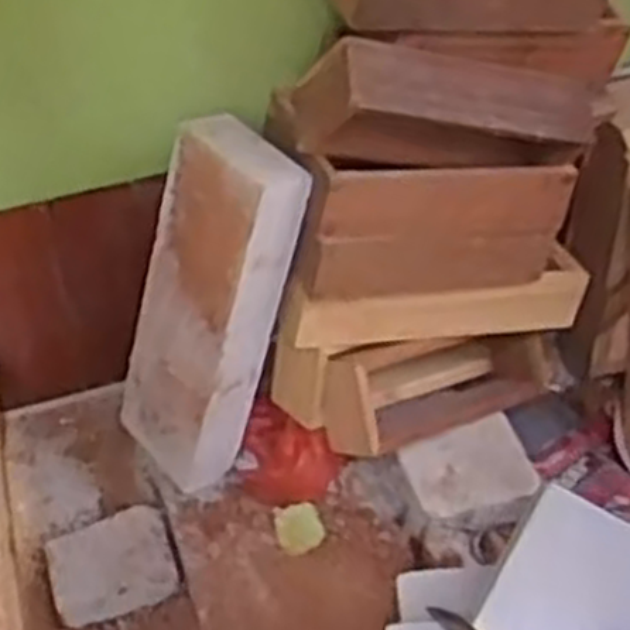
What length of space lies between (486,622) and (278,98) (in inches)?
34.44

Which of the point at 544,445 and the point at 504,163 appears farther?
the point at 544,445

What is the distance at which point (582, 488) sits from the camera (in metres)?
2.01

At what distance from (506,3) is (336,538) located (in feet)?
2.87

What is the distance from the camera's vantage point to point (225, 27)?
1804 millimetres

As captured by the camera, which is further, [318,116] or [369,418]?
[369,418]

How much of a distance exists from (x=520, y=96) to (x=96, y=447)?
1031 millimetres

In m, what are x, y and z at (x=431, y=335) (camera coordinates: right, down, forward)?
(0.186, 0.032, 1.861)

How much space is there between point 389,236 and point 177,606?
69.2cm

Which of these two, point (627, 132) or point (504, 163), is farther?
point (627, 132)

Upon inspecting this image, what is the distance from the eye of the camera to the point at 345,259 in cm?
168.2

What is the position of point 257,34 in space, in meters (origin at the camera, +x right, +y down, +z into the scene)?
(-0.092, -0.458, 1.826)

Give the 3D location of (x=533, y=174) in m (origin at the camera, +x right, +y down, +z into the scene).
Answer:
(0.320, -0.208, 1.701)

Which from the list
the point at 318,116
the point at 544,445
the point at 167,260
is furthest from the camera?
the point at 544,445

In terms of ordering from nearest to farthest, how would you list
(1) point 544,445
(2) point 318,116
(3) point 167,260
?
(2) point 318,116
(3) point 167,260
(1) point 544,445

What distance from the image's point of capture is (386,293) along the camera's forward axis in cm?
176.0

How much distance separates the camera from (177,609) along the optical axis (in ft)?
6.05

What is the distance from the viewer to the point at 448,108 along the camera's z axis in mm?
1546

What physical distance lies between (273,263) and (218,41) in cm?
42.8

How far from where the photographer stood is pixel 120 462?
2140 millimetres

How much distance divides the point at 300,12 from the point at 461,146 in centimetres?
37.4

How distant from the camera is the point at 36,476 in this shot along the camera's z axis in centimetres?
203.4

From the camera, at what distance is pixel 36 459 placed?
2.06m
